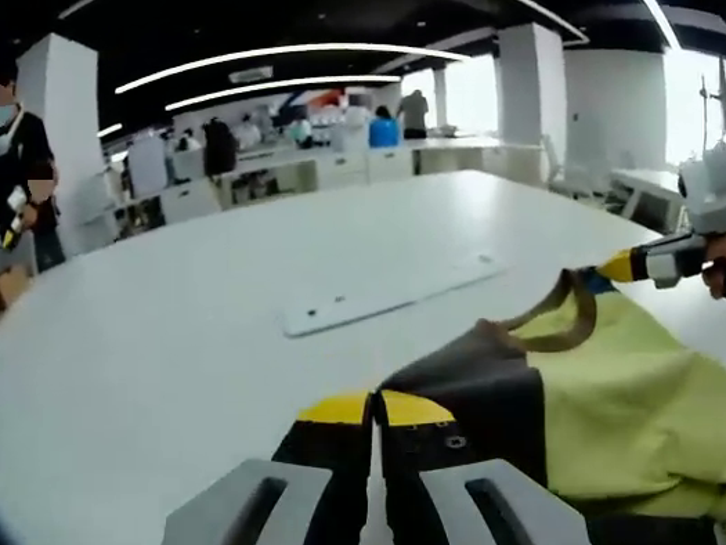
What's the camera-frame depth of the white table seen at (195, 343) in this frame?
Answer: about 25.5 centimetres
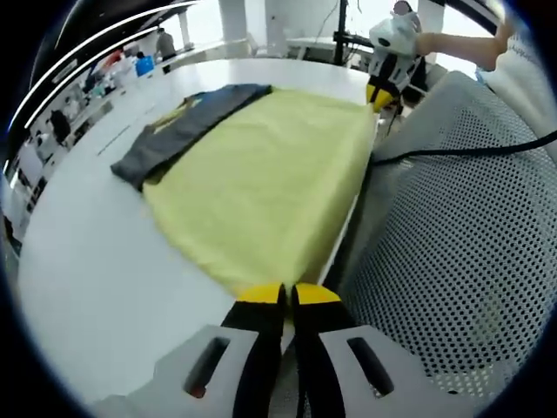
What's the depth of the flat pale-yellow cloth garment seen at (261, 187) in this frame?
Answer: about 17.8 centimetres
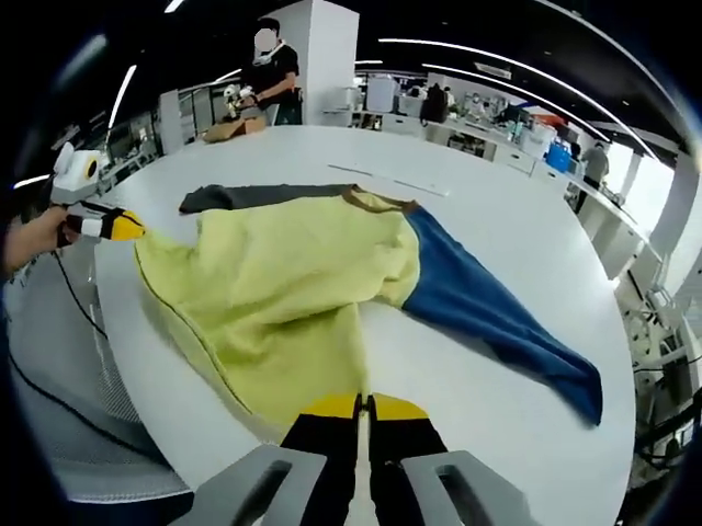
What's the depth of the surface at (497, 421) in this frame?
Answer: about 14.5 centimetres
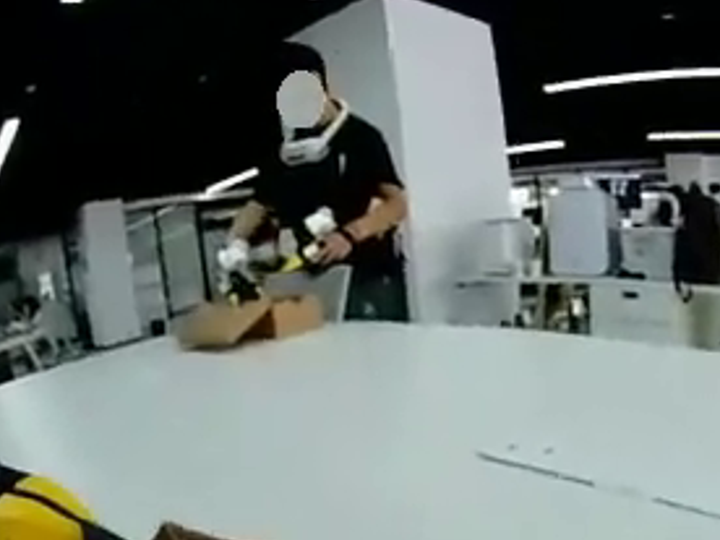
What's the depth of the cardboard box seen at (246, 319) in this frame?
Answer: about 132.1 centimetres
